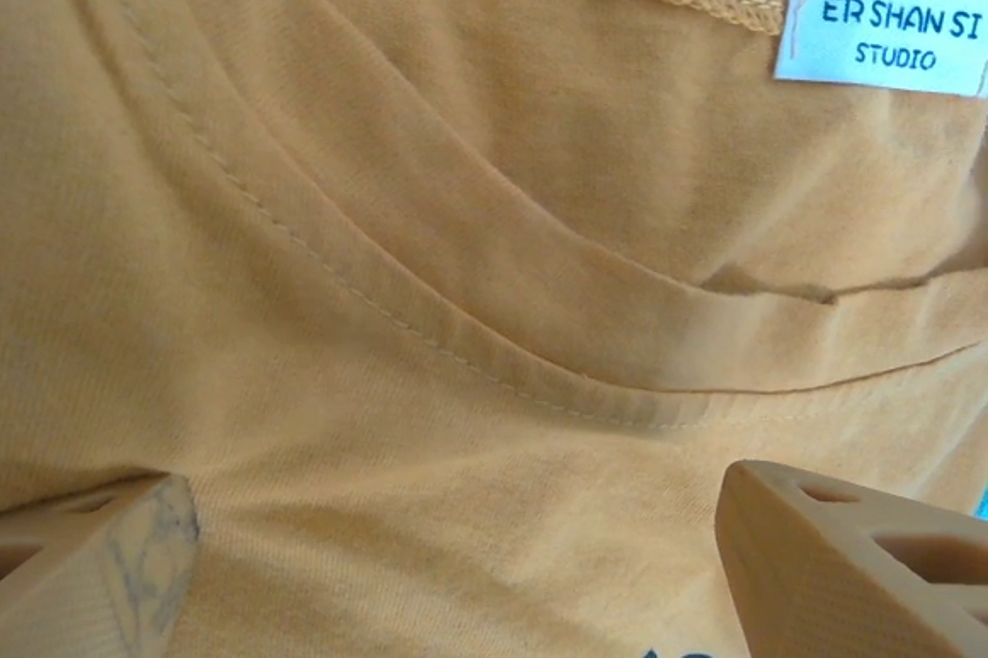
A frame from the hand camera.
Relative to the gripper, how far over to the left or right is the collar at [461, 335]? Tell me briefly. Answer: Looks like 2 millimeters to the right.
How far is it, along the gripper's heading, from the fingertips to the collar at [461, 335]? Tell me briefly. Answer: 18 millimeters more.
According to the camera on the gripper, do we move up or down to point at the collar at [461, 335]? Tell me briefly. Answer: Up.
